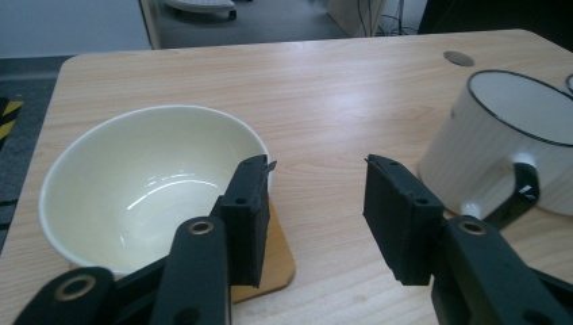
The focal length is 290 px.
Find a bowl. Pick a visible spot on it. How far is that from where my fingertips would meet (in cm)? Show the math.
Where the fingertips would meet: pixel (312, 181), depth ≈ 11.4 cm
Bowl: pixel (149, 183), depth ≈ 21.6 cm
Ahead = object depth - fingertip depth = 21.6 - 11.4 = 10.2 cm
Right of the fingertips ≈ -11.1 cm
Down from the fingertips ≈ 0.8 cm
Total distance = √(ahead² + right² + down²) = √(10.2² + (-11.1)² + 0.8²) = 15.1 cm
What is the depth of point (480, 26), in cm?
138.8
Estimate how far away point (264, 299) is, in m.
0.190
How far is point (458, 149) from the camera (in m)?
0.220
